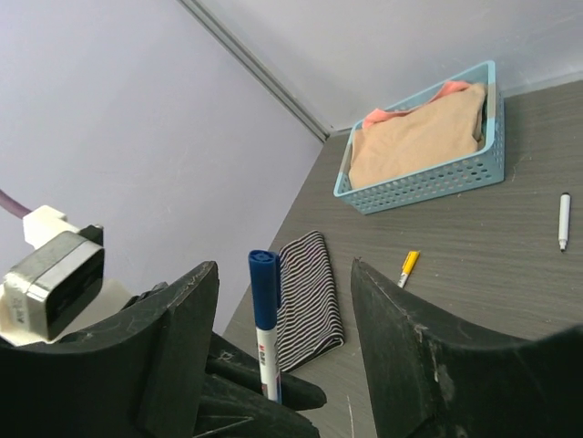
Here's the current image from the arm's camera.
[INFO] the blue pen cap @ (264,264) width: 11 mm
[INFO] the white pen @ (566,198) depth from viewpoint: 458 mm
[INFO] depth at the blue pen cap @ (264,264): 152 mm
[INFO] the white pen @ (566,198) → the blue pen cap @ (264,264) length: 483 mm
